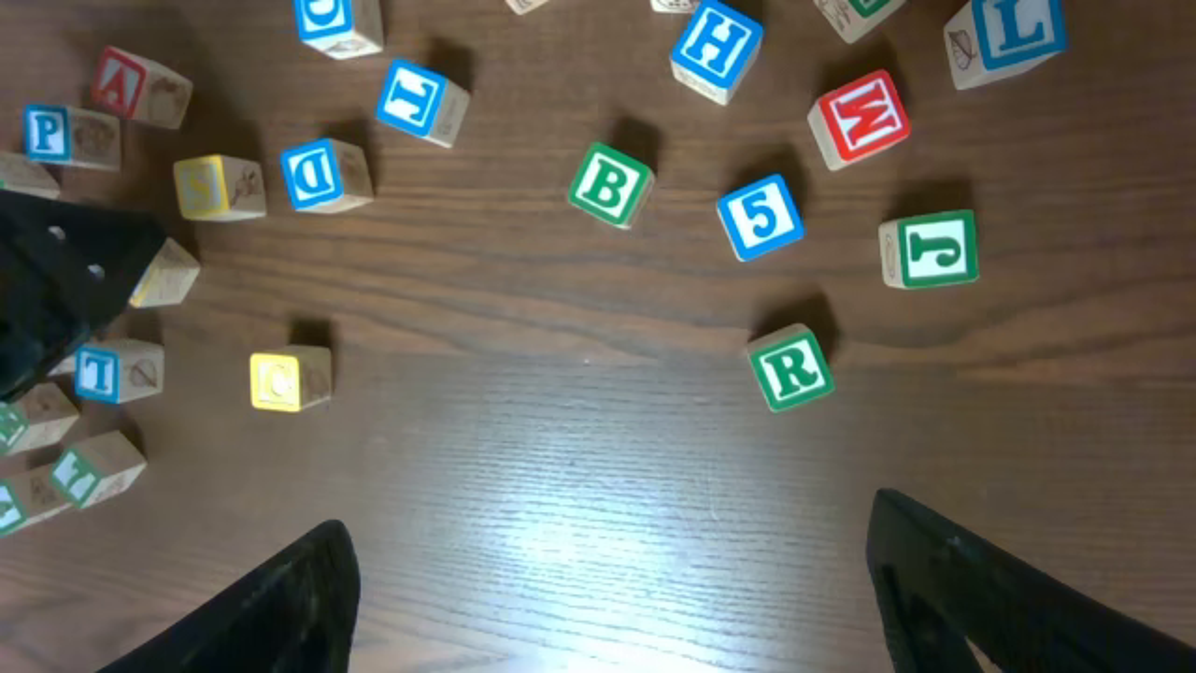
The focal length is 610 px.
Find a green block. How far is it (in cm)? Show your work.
Location: (787, 356)
Opposite edges: (776, 333), (804, 402)
Apparent span = √((804 − 776)² + (402 − 333)²) = 74 px
True span ≈ 3.4 cm
Distance = focal length × true span / apparent span = 610 × 3.4 / 74 = 28.0 cm
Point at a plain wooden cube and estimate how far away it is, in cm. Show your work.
Location: (101, 464)
Opposite edges: (82, 441), (110, 496)
Apparent span = √((110 − 82)² + (496 − 441)²) = 62 px
True span ≈ 3.8 cm
Distance = focal length × true span / apparent span = 610 × 3.8 / 62 = 37.4 cm
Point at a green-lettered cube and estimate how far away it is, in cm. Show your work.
Location: (927, 243)
Opposite edges: (925, 216), (933, 287)
Apparent span = √((933 − 925)² + (287 − 216)²) = 71 px
True span ≈ 3.0 cm
Distance = focal length × true span / apparent span = 610 × 3.0 / 71 = 25.8 cm
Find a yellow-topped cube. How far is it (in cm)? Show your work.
Location: (217, 180)
Opposite edges: (220, 156), (220, 219)
Apparent span = 219 − 156 = 63 px
True span ≈ 3.3 cm
Distance = focal length × true span / apparent span = 610 × 3.3 / 63 = 32.0 cm
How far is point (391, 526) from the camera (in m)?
0.358
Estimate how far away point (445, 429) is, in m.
0.343
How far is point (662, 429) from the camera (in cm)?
31.9
